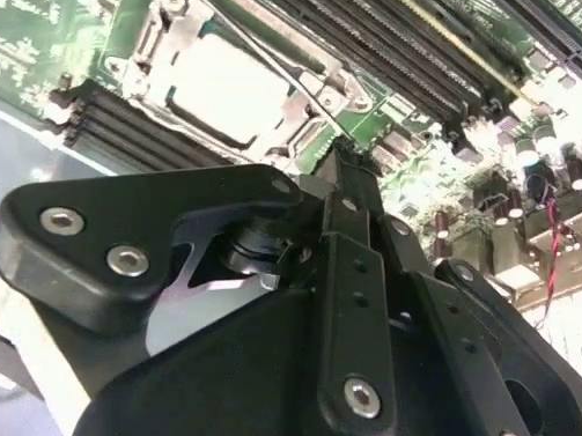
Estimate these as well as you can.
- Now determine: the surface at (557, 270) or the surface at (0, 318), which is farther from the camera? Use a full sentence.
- Between the surface at (0, 318) and the surface at (557, 270), the one that lies farther from the camera is the surface at (557, 270).
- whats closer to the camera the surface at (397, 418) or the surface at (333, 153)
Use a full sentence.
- Checking the surface at (397, 418) against the surface at (333, 153), the one with less depth is the surface at (397, 418).
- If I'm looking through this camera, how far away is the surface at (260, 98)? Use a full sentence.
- Along the camera's viewing axis, the surface at (260, 98) is 7.4 inches out.
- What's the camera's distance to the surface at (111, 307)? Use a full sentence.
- The image puts the surface at (111, 307) at a depth of 2.7 inches.
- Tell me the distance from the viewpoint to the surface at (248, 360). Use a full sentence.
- Seen from the camera, the surface at (248, 360) lies at a depth of 2.7 inches.
